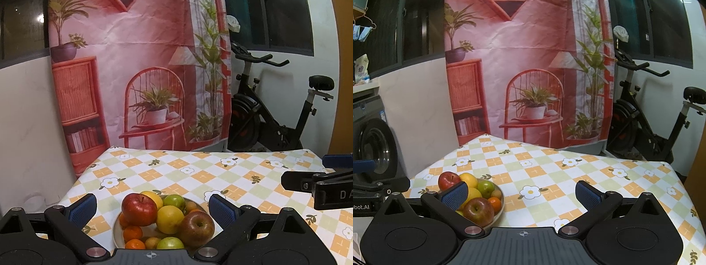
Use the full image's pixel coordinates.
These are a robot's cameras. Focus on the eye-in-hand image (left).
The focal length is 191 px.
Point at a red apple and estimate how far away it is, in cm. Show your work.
Position in the image: (139, 209)
Edges: (121, 207), (157, 211)
Apparent size = sqrt((157 - 121)^2 + (211 - 207)^2) = 36 px
Real size ≈ 6.6 cm
Distance = focal length * real size / apparent size = 191 * 6.6 / 36 = 35.0 cm
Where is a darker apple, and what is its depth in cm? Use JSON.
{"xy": [196, 229], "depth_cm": 28.7}
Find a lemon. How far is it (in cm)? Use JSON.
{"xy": [169, 219], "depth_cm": 32.7}
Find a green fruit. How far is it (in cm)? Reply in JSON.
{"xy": [170, 243], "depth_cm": 28.2}
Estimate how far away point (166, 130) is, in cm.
117.6
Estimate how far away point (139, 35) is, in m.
0.875
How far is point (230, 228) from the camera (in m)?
0.076
